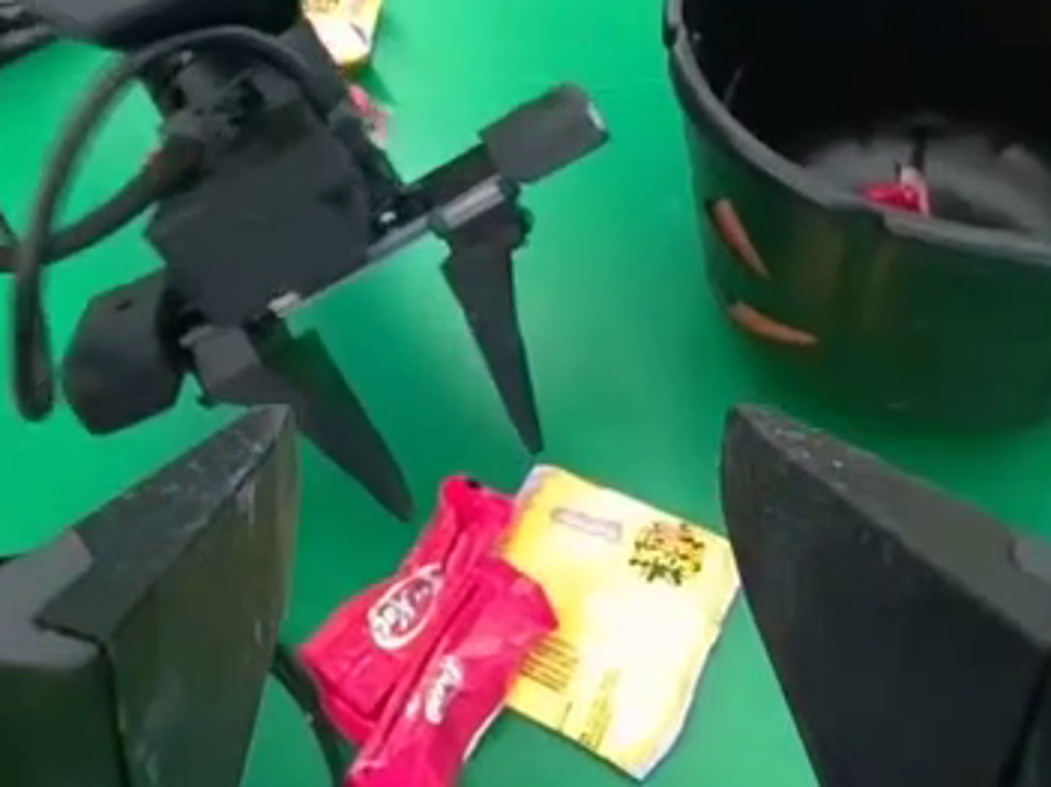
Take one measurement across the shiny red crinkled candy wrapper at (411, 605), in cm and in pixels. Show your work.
Actual span ≈ 8.9 cm
Edges: (324, 705), (506, 498)
Span in the image = sqrt((506 - 324)^2 + (705 - 498)^2) = 276 px
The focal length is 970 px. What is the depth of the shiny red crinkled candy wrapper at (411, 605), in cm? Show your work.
Distance from the camera = focal length * actual span / span in the image = 970 * 8.9 / 276 = 31.3 cm
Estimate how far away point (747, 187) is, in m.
0.255
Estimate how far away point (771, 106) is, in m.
0.362
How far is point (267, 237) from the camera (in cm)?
26.0
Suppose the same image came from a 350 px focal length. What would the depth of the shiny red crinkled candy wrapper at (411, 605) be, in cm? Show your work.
Distance from the camera = focal length * actual span / span in the image = 350 * 8.9 / 276 = 11.3 cm
